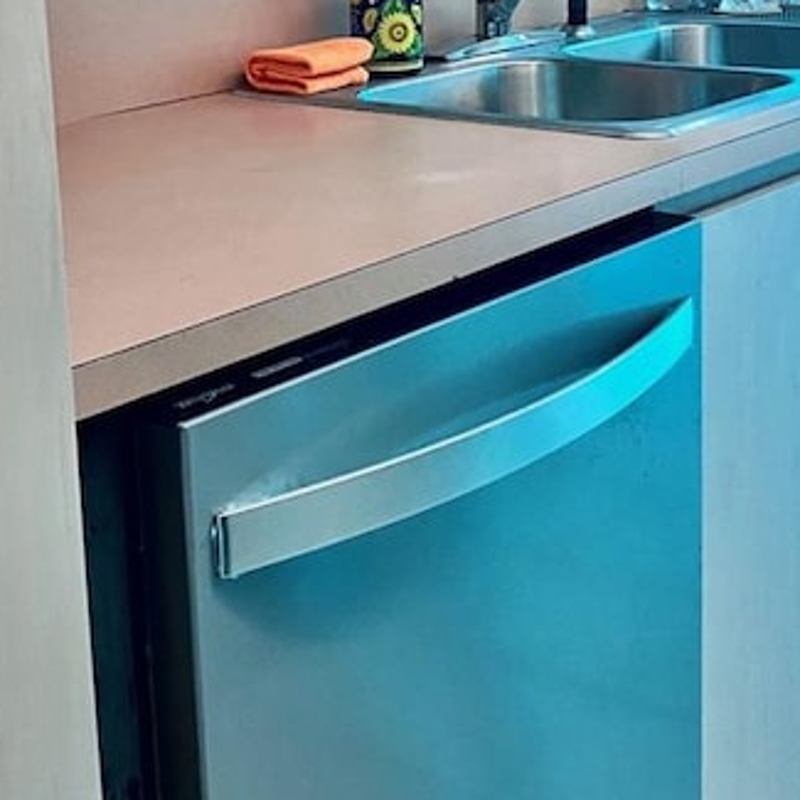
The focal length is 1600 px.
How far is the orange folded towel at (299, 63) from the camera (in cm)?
171.6
